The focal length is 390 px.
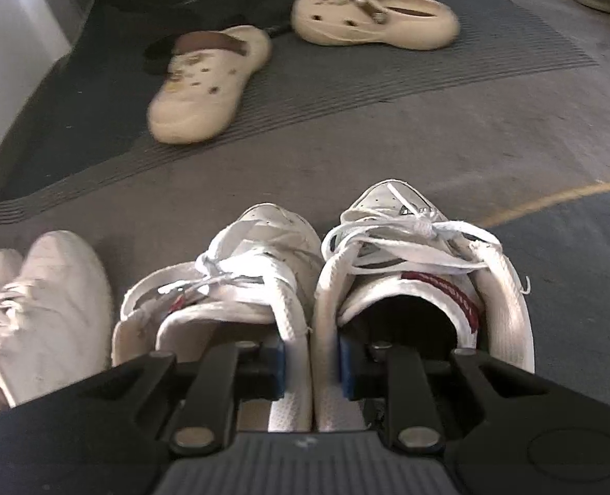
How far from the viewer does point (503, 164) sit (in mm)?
324

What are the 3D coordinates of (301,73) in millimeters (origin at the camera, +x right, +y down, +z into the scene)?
(-5, -241, 494)

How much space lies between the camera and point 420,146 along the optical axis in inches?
14.24

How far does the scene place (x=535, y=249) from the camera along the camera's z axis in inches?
10.58

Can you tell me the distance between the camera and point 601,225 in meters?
0.262

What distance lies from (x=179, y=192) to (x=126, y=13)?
0.803 meters

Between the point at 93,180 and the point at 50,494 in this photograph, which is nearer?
the point at 50,494

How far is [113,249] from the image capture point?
384mm

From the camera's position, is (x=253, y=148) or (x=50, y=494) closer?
(x=50, y=494)

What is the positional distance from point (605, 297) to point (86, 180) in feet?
2.031

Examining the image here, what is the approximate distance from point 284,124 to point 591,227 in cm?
34.2

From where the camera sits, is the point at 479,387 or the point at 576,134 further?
the point at 576,134

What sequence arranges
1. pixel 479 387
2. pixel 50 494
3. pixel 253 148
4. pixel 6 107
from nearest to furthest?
pixel 50 494, pixel 479 387, pixel 253 148, pixel 6 107

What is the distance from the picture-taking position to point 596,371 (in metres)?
0.202

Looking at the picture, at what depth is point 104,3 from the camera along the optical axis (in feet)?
2.543

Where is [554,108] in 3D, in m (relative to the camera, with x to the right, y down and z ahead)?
(0.286, -0.159, 0.352)

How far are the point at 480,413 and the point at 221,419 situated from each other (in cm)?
4.8

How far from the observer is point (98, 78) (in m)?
0.731

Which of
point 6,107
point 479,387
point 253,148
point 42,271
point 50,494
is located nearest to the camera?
point 50,494

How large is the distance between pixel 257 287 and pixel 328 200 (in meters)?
0.234

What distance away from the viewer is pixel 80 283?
30.1 cm

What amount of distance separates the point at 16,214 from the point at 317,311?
61.3 centimetres

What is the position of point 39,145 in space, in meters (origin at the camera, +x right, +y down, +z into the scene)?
(-0.541, -0.203, 0.625)
